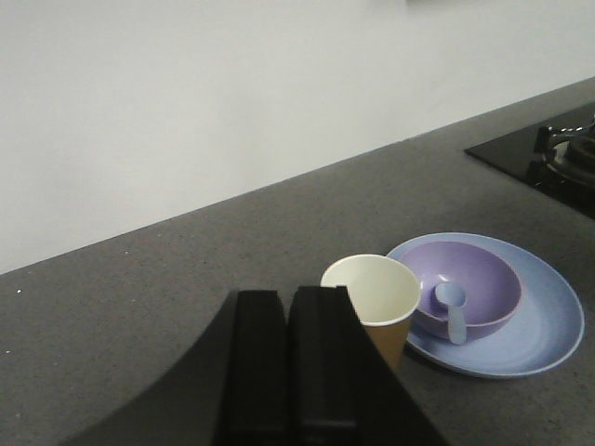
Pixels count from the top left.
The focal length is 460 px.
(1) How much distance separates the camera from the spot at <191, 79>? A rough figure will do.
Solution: 66 cm
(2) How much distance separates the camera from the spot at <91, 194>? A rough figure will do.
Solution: 66 cm
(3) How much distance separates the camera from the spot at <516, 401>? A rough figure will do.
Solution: 44 cm
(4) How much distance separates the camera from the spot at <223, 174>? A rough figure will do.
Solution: 76 cm
